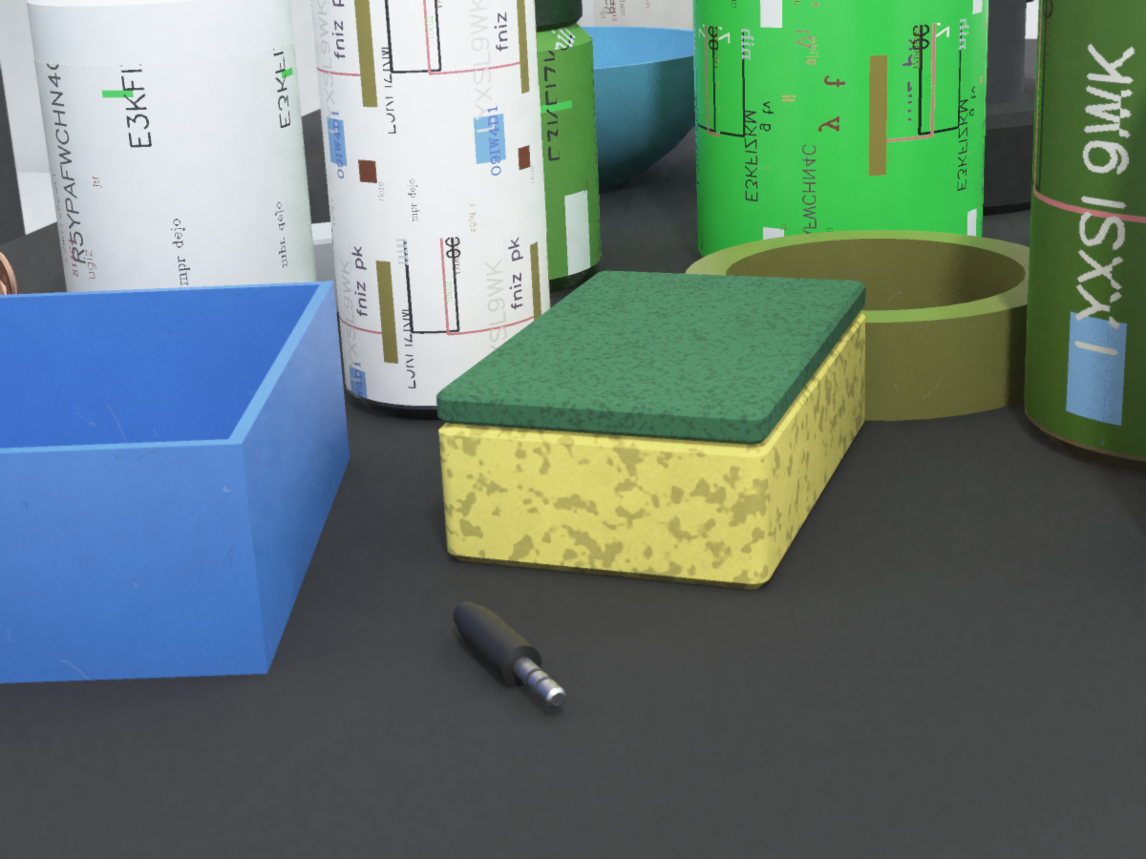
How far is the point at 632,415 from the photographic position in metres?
0.33

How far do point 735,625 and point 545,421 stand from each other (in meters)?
0.05

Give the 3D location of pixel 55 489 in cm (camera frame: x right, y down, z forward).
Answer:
(-8.6, 1.0, 29.9)

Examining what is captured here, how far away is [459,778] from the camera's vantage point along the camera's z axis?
27.3 centimetres

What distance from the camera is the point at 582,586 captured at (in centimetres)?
33.9

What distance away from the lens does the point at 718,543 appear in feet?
1.08

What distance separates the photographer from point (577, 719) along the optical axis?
28.9 cm

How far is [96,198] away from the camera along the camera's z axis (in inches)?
17.77

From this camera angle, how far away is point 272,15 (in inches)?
17.88

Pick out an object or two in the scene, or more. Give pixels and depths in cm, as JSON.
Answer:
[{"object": "sponge", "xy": [656, 427], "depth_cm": 32.7}]

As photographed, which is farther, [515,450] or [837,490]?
[837,490]

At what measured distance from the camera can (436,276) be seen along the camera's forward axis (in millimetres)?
422

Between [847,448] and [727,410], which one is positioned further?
[847,448]

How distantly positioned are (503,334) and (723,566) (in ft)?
0.39

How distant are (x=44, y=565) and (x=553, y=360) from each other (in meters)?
0.11

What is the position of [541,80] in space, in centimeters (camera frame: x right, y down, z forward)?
(-0.9, -10.2, 52.3)

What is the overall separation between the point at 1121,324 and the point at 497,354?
0.425 feet
